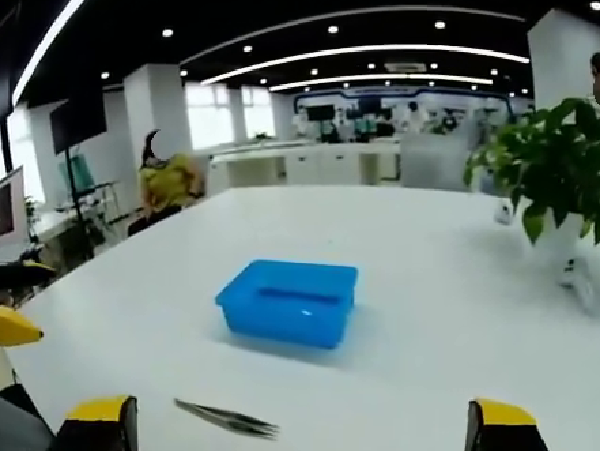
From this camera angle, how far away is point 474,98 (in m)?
4.242

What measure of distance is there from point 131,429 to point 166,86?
4.516 m

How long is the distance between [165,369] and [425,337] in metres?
0.332

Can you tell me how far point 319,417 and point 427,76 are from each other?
580.5cm

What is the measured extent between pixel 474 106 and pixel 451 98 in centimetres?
47.9

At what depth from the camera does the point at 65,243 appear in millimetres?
2064

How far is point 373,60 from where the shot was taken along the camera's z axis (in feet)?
15.573

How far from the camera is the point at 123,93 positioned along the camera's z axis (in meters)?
3.925

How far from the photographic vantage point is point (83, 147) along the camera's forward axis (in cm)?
345.3

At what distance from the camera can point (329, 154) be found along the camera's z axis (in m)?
2.734

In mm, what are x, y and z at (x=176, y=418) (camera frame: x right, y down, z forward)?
(-131, 197, 229)

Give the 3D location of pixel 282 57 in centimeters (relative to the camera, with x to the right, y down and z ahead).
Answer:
(-31.4, -305.5, 458.3)

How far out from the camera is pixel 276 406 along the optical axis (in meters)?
0.246

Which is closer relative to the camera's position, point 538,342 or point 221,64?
point 538,342

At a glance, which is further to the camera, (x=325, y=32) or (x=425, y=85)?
(x=425, y=85)

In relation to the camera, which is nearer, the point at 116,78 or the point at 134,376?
the point at 134,376

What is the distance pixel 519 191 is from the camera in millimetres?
414
